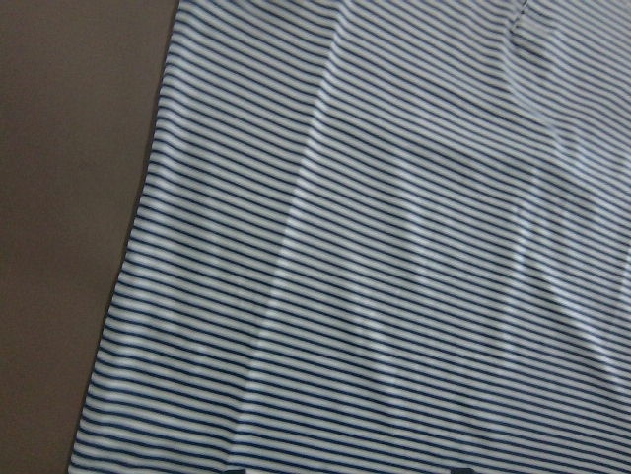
distance from camera to the spot at (455, 228)?
Answer:
33.4 cm.
which one closer to camera, the spot at (100, 68) or the spot at (415, 312)?
Answer:
That would be the spot at (100, 68).
please estimate depth for the spot at (28, 242)
Answer:
Approximately 23.5 cm.
What's the depth of the spot at (376, 418) in this frame?
Answer:
30.9 cm from the camera.
